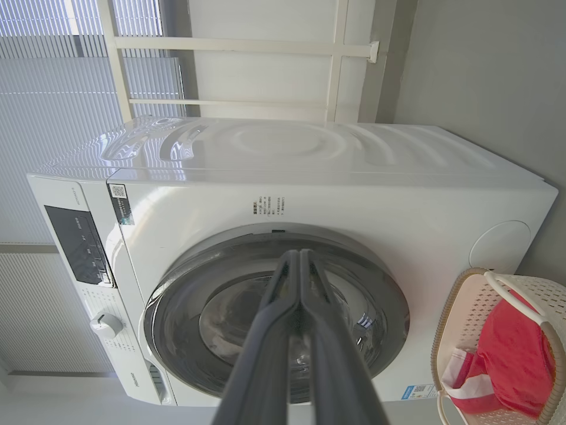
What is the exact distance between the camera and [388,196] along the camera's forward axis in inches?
15.45

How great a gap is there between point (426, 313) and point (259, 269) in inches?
12.80

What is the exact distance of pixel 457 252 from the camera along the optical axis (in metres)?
0.441

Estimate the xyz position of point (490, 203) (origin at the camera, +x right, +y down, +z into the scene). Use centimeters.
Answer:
(29.8, -1.2, 39.8)

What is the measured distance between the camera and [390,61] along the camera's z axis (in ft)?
2.867

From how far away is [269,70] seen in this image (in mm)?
1007

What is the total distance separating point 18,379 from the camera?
1742 mm

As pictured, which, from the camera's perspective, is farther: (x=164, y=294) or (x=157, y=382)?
(x=157, y=382)

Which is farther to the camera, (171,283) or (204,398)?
(204,398)

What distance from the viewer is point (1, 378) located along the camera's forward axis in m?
1.678

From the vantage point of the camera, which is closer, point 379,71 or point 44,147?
point 379,71

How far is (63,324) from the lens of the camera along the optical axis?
5.090 ft

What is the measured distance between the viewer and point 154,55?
3.259 ft

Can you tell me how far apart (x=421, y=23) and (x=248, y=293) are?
2.846 ft

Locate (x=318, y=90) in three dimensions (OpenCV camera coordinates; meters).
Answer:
(0.130, -0.441, 1.032)

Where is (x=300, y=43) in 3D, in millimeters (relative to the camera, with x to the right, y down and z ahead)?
(59, -555, 936)

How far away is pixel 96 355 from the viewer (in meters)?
1.666

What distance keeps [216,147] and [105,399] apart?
1.885m

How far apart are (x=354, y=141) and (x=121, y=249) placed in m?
0.447

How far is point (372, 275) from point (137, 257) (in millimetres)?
356

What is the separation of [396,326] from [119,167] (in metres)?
0.499

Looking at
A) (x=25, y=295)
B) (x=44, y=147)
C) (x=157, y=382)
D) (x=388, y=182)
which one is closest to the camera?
(x=388, y=182)

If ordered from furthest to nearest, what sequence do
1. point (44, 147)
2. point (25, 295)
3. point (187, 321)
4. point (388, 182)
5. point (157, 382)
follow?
1. point (25, 295)
2. point (44, 147)
3. point (157, 382)
4. point (187, 321)
5. point (388, 182)
